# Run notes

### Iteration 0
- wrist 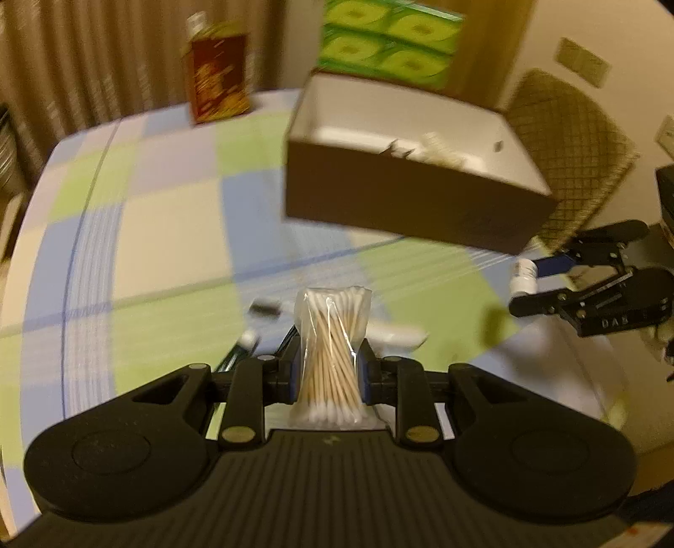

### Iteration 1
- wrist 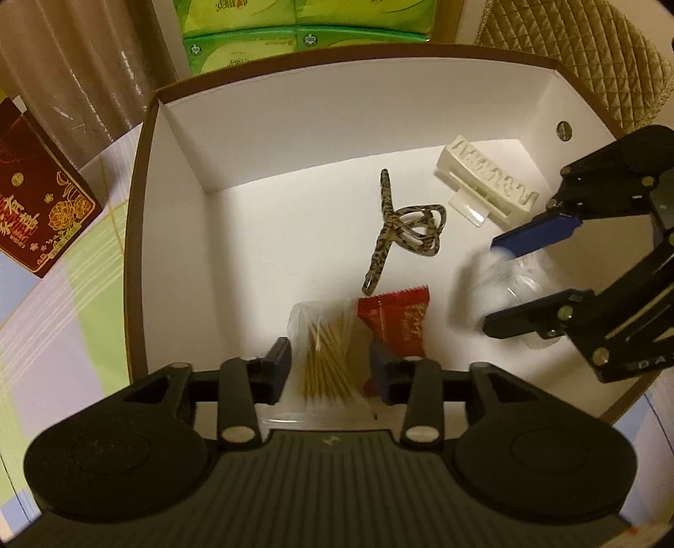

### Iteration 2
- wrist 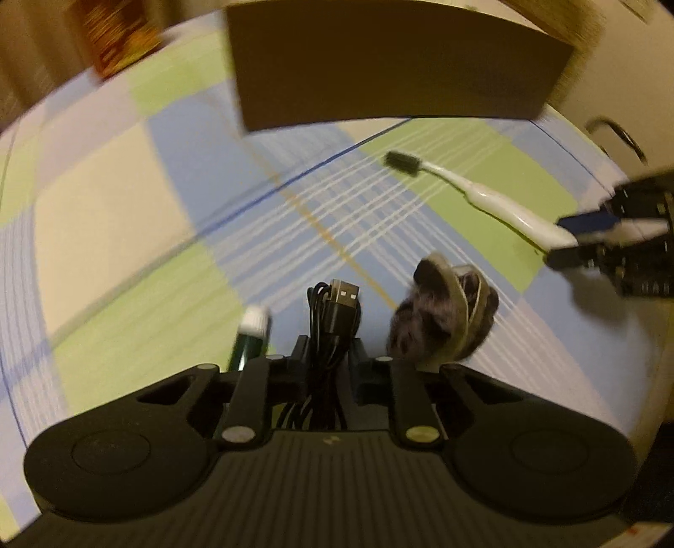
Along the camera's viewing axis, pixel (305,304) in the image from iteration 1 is 221mm out.
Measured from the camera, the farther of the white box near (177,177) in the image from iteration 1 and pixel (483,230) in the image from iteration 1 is pixel (483,230) in the image from iteration 1.
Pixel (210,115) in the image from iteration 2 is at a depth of 257mm.
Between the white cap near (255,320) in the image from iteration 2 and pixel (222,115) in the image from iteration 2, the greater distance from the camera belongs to pixel (222,115) in the image from iteration 2.
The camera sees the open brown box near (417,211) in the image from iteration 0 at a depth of 359mm.
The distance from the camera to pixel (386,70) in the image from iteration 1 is 187mm.
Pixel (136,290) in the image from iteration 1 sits 109mm from the camera.
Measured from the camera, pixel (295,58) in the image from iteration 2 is 186mm away.
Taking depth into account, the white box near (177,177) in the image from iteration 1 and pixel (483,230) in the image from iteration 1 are 239mm apart.
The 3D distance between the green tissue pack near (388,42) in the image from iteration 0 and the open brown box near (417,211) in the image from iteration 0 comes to 386mm.
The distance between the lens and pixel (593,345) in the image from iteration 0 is 328mm.
